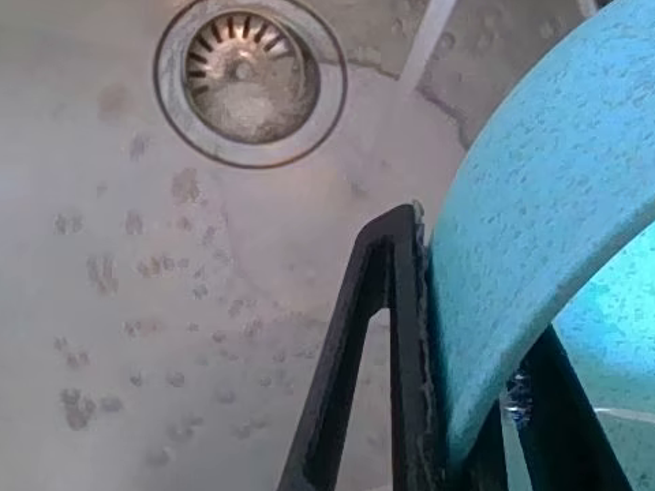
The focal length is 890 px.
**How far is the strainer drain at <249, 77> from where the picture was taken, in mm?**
533mm from the camera.

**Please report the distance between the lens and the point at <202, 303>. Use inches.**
Around 19.7in.

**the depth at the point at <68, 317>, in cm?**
It's roughly 48.2cm from the lens.

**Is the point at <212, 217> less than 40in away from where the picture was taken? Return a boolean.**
true

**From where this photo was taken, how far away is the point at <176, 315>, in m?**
Looks like 0.495m.

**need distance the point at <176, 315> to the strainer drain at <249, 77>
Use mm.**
I'd say 149mm.

